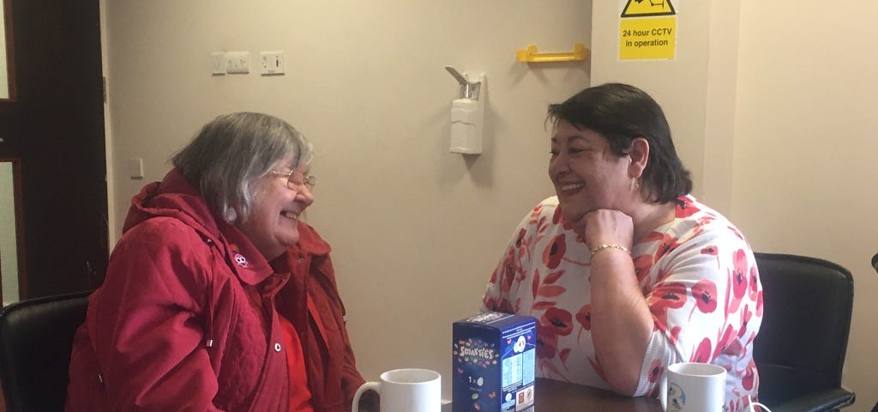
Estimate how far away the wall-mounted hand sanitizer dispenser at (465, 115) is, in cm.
288.3
